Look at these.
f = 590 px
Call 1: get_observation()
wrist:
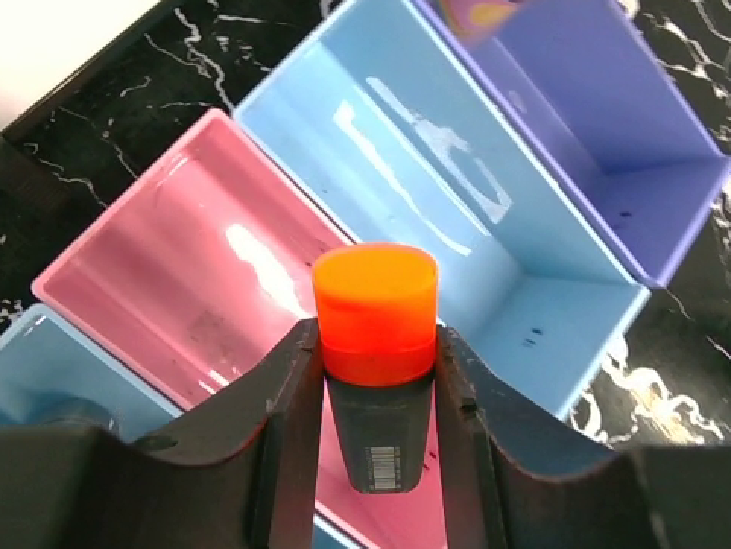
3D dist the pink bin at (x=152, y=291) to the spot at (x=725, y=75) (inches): 14.0
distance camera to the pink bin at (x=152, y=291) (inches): 9.5
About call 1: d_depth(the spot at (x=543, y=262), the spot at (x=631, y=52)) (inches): 1.6
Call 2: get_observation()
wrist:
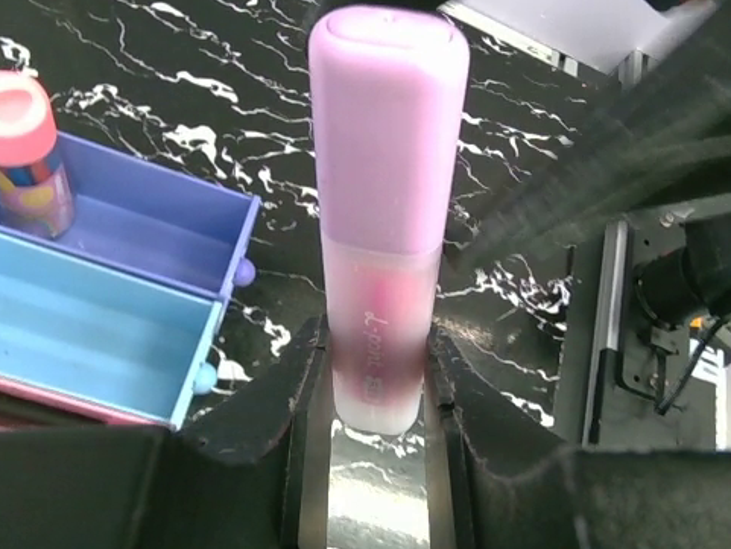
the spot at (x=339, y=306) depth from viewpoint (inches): 5.0
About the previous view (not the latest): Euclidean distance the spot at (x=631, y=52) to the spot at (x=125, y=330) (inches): 9.0
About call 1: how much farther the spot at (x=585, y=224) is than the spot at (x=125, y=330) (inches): 1.2
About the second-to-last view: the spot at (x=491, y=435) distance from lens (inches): 3.1
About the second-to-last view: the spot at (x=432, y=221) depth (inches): 11.2
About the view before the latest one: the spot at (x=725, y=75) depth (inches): 14.0
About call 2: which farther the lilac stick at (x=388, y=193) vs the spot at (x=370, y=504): spot at (x=370, y=504)
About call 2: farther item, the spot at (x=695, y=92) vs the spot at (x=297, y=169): spot at (x=297, y=169)
